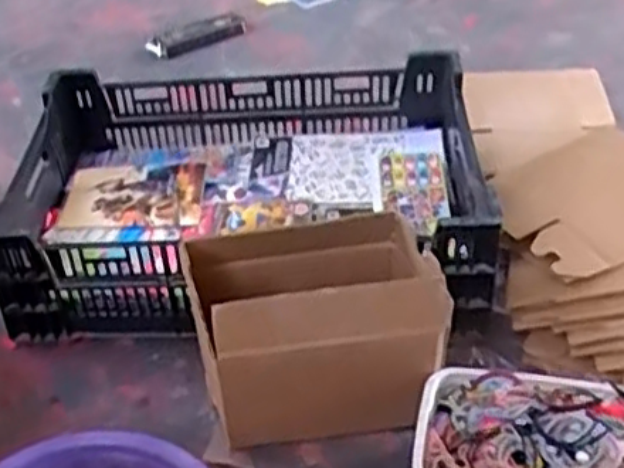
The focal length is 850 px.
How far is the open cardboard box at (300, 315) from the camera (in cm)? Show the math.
Edges: (198, 342), (453, 305)
True size: about 27.2 cm
Size in the image = sqrt((453 - 198)^2 + (342 - 305)^2) = 258 px
Depth = focal length * true size / size in the image = 850 * 27.2 / 258 = 89.6 cm
